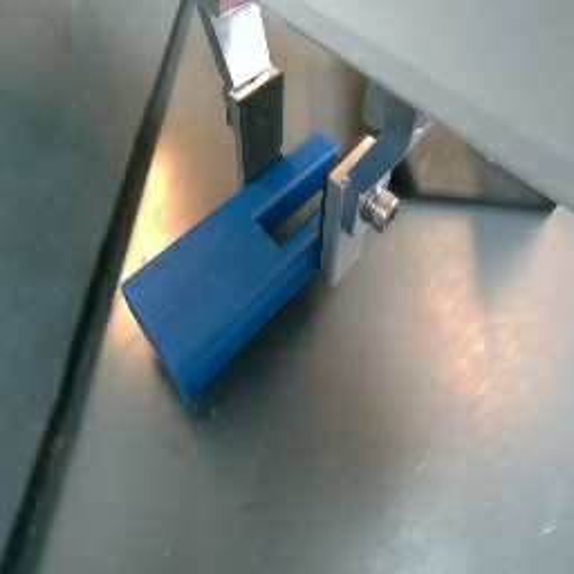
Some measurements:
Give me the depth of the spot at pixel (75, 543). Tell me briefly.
The spot at pixel (75, 543) sits about 4.3in away.
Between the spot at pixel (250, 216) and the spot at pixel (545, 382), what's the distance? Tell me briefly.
It comes to 5.3in.
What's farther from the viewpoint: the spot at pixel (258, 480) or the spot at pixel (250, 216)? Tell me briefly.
I'd go with the spot at pixel (250, 216).
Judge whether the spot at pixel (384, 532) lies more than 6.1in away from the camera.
no
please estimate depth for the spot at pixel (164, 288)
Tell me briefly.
5.2in, roughly.
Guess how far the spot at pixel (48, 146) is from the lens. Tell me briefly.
About 5.6in from the camera.
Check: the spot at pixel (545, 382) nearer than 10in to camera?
yes
